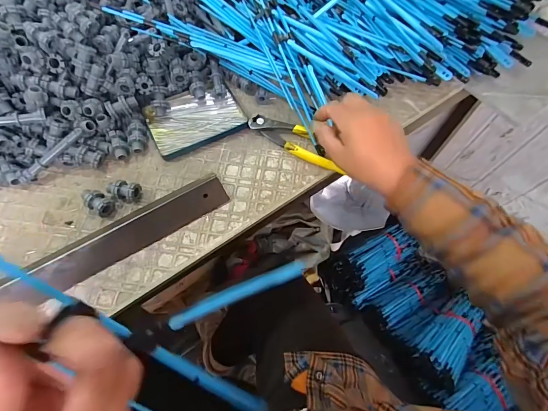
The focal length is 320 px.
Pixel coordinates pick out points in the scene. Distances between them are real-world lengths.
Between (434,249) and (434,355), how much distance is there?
0.67 metres

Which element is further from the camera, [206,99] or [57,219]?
[206,99]

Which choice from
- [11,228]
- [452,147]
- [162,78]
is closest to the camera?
[11,228]

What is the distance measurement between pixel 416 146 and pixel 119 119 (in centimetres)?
73.6

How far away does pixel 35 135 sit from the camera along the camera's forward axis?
411mm

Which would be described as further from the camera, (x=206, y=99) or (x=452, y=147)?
(x=452, y=147)

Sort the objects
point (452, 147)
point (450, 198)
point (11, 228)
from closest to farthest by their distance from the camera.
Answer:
point (450, 198) < point (11, 228) < point (452, 147)

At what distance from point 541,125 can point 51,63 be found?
81.8cm

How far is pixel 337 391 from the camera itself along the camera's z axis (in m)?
0.42

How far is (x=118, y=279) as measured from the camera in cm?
35.9

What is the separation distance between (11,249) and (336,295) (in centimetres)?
88.5

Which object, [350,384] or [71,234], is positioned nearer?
[71,234]

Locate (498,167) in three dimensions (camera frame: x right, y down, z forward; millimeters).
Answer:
(511, -86, 731)

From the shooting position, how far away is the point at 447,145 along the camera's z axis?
0.80 m

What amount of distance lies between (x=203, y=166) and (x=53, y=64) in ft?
0.74

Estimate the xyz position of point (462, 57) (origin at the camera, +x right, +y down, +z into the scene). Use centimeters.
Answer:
(28.1, -22.1, 47.9)

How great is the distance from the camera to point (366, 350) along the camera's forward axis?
104.3cm

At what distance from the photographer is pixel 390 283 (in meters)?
1.04

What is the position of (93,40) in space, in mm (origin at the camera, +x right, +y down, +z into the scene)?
(-233, -213, 415)

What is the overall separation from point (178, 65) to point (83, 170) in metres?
0.19

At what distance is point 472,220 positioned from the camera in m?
0.29

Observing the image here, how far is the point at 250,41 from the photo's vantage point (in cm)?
47.9

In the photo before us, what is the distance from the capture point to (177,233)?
0.38 metres
